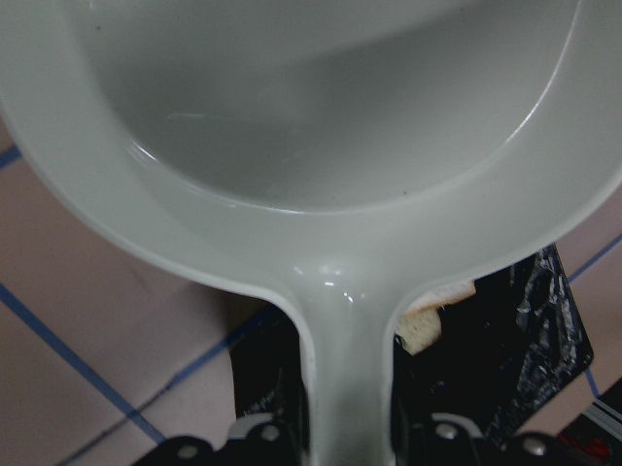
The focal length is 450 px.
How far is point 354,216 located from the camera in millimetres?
182

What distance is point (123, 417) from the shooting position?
1.417ft

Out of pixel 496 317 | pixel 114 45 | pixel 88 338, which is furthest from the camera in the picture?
pixel 496 317

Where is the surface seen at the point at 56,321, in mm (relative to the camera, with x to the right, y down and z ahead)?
(-220, 76, 387)

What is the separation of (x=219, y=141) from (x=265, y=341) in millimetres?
274

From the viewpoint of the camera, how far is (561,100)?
17.0 cm

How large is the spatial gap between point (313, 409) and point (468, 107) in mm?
131

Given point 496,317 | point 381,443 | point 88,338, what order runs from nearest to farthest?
point 381,443 < point 88,338 < point 496,317

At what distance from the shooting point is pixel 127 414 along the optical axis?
43.2 centimetres

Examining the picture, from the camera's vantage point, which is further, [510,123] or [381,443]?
[510,123]

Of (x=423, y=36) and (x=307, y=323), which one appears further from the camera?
(x=423, y=36)

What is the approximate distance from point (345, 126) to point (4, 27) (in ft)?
0.392

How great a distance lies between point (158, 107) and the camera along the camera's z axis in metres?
0.174

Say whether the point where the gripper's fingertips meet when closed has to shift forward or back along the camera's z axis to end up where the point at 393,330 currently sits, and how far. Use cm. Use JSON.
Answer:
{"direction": "back", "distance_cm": 2.0}

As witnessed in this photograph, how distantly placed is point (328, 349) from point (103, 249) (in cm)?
30.5

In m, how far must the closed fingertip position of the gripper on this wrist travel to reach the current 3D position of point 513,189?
0.095

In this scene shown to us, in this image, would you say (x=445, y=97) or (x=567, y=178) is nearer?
(x=567, y=178)

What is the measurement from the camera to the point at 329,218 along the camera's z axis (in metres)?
0.182

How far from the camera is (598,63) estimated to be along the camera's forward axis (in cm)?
16.0

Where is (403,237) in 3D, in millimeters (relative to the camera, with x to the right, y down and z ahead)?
(33, 2, 167)

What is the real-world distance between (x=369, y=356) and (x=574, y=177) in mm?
89

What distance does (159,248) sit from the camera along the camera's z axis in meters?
0.139

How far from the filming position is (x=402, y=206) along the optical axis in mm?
182

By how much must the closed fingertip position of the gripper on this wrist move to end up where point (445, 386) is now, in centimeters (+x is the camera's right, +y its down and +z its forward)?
(12.9, 10.6, 31.9)

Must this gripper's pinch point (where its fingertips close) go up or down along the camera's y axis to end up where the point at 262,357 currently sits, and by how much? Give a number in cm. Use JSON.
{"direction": "down", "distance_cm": 5.3}

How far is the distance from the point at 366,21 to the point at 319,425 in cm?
14.6

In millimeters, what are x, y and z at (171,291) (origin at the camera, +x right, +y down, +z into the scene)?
(-129, 54, 414)
